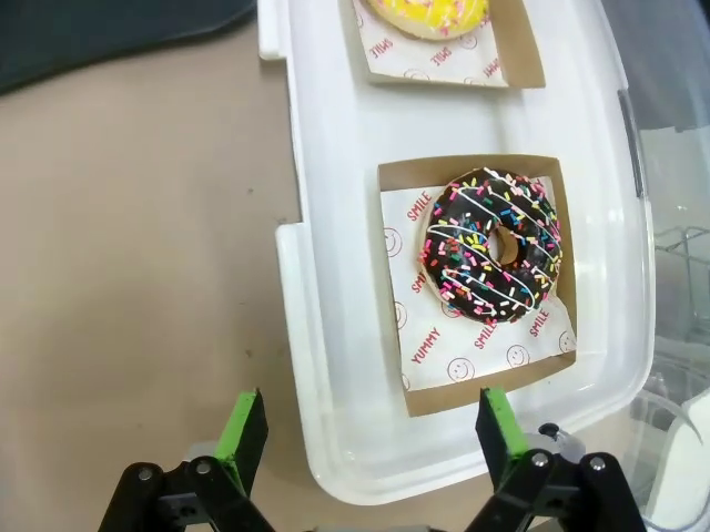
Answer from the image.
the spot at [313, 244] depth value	8.9in
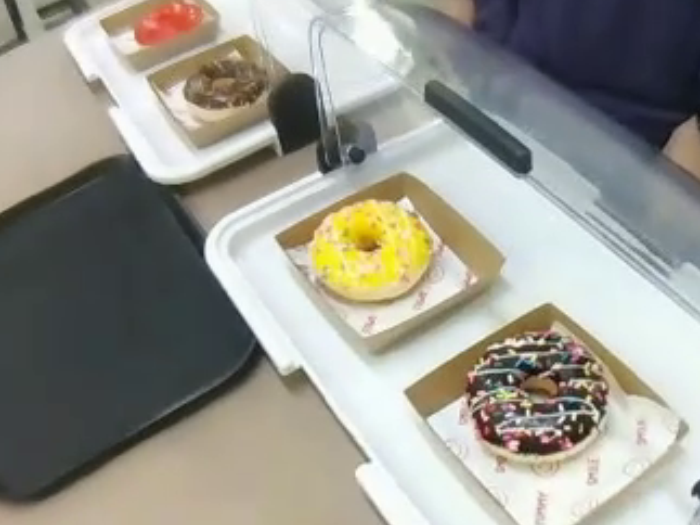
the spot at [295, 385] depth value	22.4in
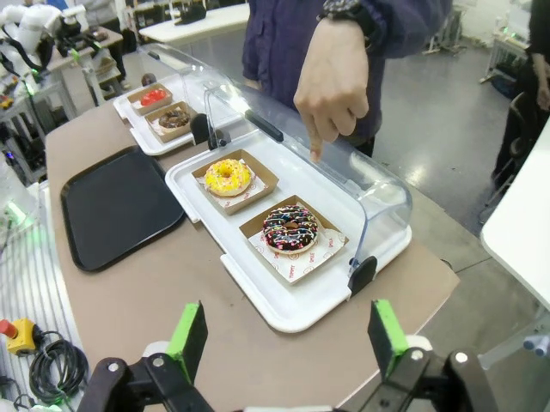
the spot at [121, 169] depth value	28.2in
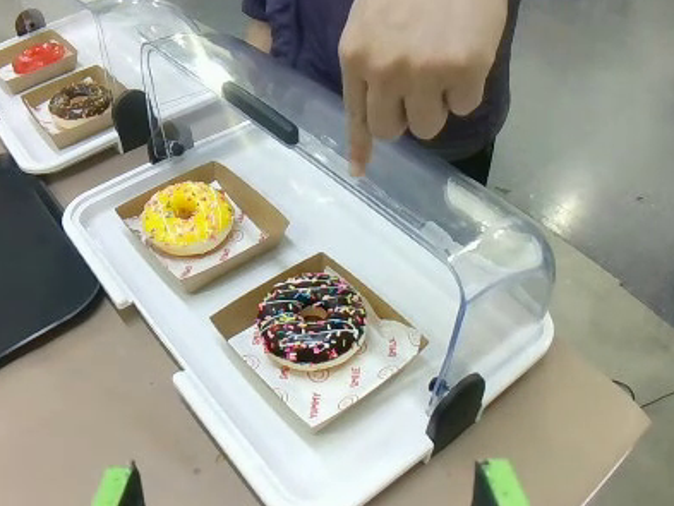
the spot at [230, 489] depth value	17.6in
